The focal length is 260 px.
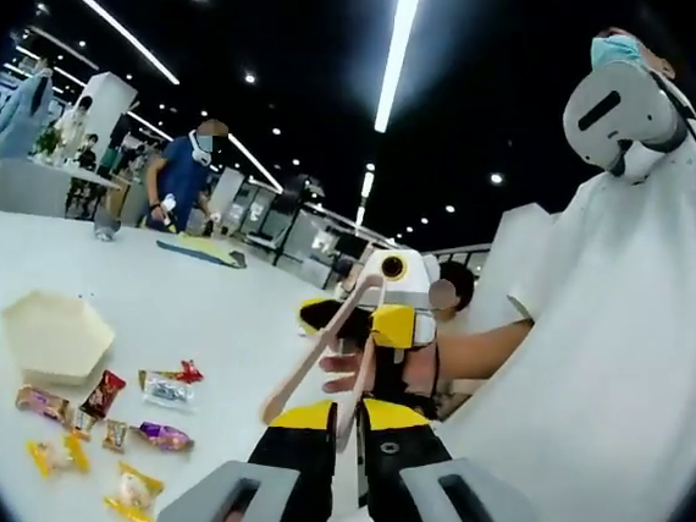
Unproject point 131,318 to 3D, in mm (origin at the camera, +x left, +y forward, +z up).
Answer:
(427, 368, -104)

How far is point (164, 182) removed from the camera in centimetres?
118.7

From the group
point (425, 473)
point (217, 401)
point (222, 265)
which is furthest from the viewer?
point (222, 265)

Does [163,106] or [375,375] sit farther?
[163,106]

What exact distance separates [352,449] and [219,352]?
0.320 metres

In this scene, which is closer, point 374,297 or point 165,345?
point 374,297

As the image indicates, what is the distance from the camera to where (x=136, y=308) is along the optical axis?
1.346 feet

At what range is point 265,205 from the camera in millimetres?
5784

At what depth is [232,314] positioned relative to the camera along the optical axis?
68.4cm

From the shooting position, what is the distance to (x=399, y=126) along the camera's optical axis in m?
2.908

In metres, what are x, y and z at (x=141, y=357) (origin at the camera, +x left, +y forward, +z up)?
(0.334, 0.295, -0.148)

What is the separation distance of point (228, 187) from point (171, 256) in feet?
18.234

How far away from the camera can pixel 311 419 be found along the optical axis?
0.268ft

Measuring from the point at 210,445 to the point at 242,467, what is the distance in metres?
0.285

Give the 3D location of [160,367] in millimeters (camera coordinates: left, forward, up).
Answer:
(301, 308, -164)

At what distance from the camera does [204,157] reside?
1326 mm

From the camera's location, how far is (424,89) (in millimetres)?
2113

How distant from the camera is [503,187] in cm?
288.2

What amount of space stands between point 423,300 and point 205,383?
1.181ft

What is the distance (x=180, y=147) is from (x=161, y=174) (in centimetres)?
19.8

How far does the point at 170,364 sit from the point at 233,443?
0.179 meters

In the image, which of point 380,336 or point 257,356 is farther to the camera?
point 257,356

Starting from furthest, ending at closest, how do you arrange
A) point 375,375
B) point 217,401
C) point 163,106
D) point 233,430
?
point 163,106, point 217,401, point 233,430, point 375,375
